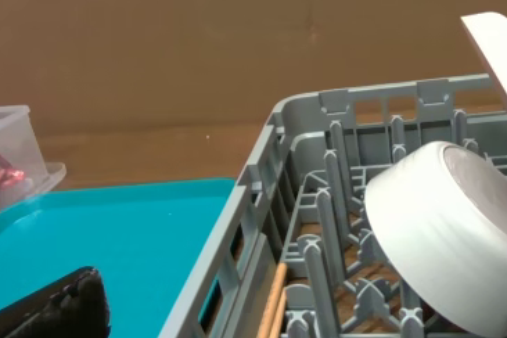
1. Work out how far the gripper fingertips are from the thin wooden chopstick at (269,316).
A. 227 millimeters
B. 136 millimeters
A
